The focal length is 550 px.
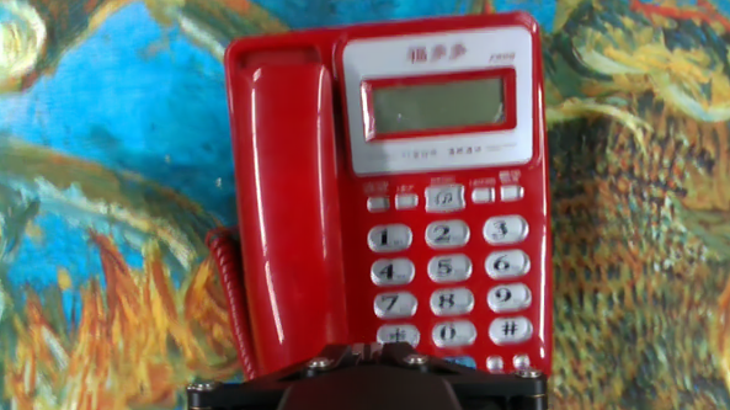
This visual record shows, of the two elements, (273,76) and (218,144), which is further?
(218,144)

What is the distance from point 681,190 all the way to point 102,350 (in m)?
0.359

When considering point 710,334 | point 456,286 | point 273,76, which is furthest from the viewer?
point 710,334

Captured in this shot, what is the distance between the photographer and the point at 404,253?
293 mm

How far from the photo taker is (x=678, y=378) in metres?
0.320

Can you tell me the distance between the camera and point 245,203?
0.915 ft

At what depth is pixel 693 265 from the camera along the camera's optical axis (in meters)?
0.323

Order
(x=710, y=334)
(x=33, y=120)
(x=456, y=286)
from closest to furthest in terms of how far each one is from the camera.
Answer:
1. (x=456, y=286)
2. (x=710, y=334)
3. (x=33, y=120)

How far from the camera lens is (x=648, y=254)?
32.4 centimetres

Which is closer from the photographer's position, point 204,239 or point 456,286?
point 456,286

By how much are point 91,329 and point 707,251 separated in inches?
14.58

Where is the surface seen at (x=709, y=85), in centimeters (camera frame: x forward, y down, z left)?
(32.7, -7.1, -20.4)

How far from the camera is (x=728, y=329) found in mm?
321

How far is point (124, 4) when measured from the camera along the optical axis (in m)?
0.349

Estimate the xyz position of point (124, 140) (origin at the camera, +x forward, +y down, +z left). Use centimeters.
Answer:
(34.5, -3.9, 14.7)

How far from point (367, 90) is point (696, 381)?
9.94 inches

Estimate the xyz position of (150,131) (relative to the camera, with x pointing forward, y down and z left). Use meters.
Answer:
(0.345, -0.045, 0.131)

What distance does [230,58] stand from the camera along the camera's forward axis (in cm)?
29.0

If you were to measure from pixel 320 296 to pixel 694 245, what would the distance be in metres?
0.222

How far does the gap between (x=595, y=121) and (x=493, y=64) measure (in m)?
0.092

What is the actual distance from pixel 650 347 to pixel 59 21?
407 mm

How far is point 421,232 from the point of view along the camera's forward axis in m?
0.290

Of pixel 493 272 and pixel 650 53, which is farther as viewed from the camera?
pixel 650 53
